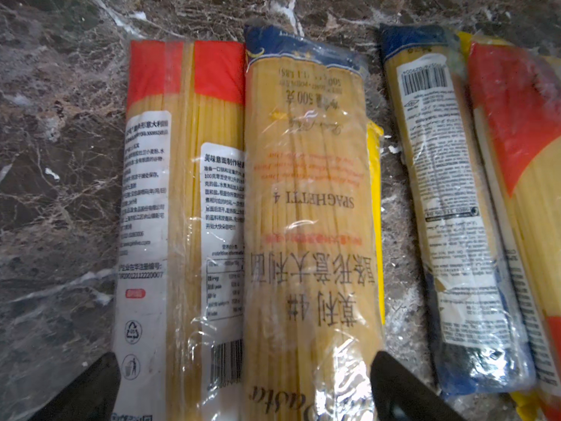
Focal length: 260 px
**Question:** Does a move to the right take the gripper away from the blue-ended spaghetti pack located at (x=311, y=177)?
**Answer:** No

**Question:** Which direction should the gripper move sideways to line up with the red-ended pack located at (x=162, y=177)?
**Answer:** Left

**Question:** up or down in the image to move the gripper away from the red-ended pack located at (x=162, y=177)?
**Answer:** Down

